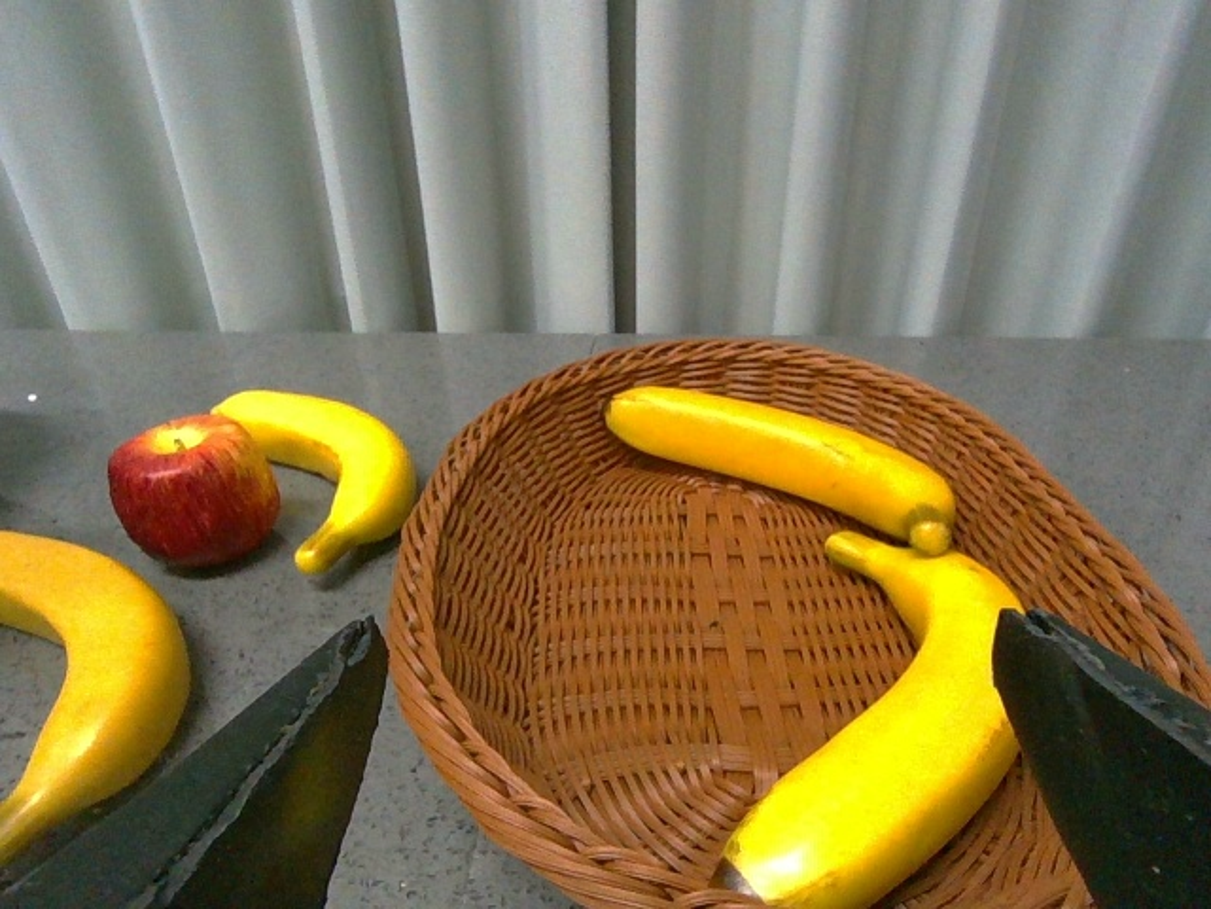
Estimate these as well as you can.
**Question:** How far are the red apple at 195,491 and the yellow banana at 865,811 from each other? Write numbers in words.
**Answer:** Thirty-one centimetres

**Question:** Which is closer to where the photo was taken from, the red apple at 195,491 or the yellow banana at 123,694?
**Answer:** The yellow banana

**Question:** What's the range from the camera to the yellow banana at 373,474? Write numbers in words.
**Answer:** Thirty-nine centimetres

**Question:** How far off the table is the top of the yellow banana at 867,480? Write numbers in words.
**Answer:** Six centimetres

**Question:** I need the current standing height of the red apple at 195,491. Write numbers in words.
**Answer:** Six centimetres

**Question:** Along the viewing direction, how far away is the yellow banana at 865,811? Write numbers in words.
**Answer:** Twenty centimetres

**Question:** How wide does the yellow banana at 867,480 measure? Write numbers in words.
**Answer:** Four centimetres

